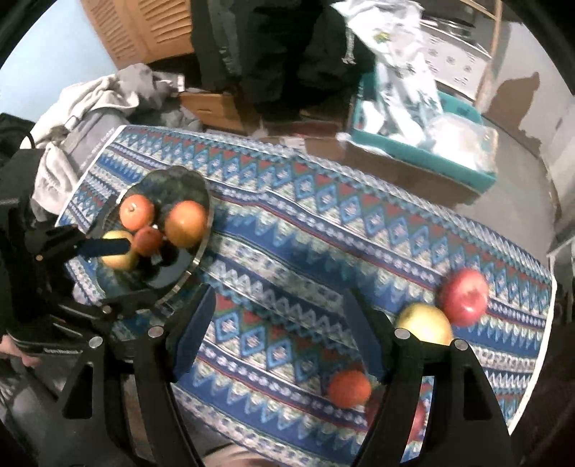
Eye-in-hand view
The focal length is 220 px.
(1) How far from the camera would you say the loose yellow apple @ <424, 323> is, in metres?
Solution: 0.183 metres
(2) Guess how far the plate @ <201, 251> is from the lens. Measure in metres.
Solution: 0.245 metres
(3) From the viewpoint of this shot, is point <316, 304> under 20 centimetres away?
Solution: no
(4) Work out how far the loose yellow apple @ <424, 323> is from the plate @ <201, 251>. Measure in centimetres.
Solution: 26.1 centimetres
